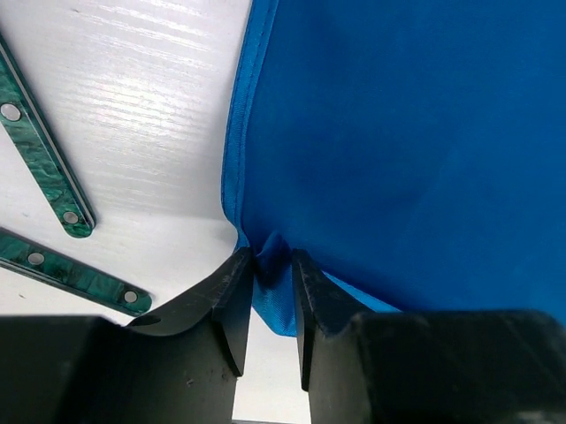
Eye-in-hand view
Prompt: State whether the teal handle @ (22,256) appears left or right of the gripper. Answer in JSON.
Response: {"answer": "left"}

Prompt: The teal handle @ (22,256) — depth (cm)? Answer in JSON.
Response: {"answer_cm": 15.6}

